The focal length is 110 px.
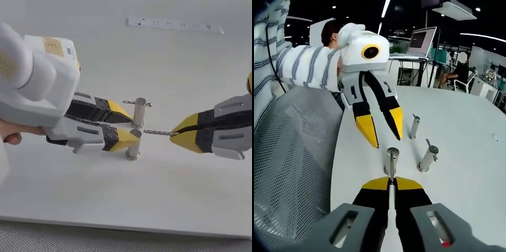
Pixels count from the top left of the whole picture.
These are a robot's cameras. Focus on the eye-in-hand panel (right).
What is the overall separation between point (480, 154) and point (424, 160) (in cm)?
21.4

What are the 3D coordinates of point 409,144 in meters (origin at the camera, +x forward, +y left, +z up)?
(0.264, -0.073, -0.044)

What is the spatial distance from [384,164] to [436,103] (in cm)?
38.4

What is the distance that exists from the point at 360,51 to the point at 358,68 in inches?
1.29

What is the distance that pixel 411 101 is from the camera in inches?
17.30

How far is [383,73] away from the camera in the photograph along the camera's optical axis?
185 mm

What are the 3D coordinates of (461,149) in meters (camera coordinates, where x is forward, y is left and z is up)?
(0.243, -0.228, -0.064)

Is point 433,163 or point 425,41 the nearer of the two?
point 433,163

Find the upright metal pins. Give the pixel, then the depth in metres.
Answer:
(428, 157), 0.177 metres

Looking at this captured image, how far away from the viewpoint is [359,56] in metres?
0.14

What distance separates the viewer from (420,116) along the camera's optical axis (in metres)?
0.36

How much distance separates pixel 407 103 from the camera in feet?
1.41

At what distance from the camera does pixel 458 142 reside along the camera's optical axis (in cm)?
26.3

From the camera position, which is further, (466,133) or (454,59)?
(454,59)

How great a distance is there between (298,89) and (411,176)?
13.12 inches

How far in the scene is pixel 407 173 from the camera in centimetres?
20.3

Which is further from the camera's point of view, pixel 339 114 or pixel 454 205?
pixel 339 114

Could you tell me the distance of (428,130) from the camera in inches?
11.93
